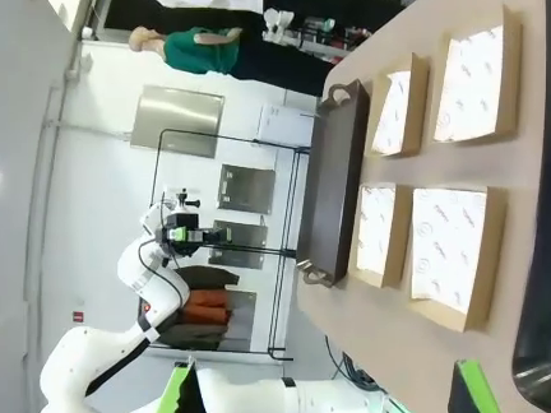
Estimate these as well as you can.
depth from camera for the spot at (123, 128) -> 409 centimeters
depth from camera for the spot at (457, 112) -> 50 centimeters
depth from camera for the spot at (49, 107) -> 369 centimeters
depth from camera for the spot at (24, 1) -> 274 centimeters
depth from camera for the spot at (157, 142) -> 416 centimeters
